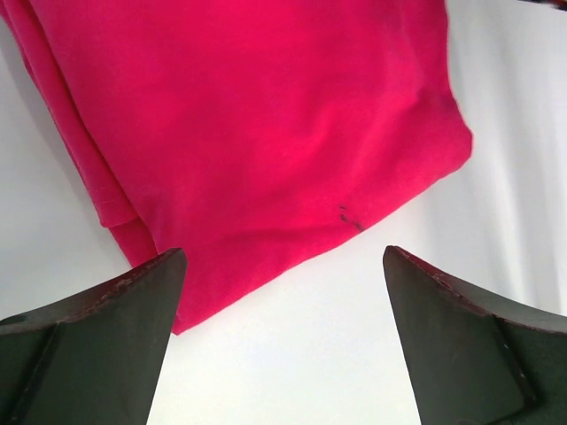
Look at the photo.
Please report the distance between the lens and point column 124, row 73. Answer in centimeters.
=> 14.8
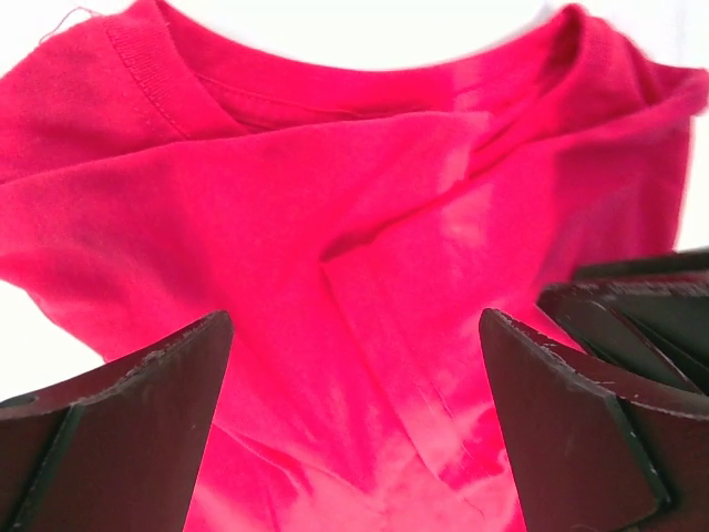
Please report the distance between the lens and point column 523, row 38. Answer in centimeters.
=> 18.8
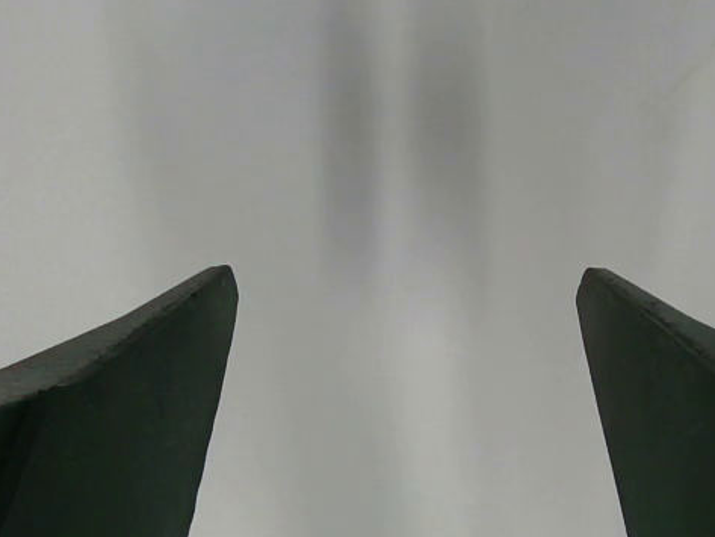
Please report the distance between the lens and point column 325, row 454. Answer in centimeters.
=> 29.3
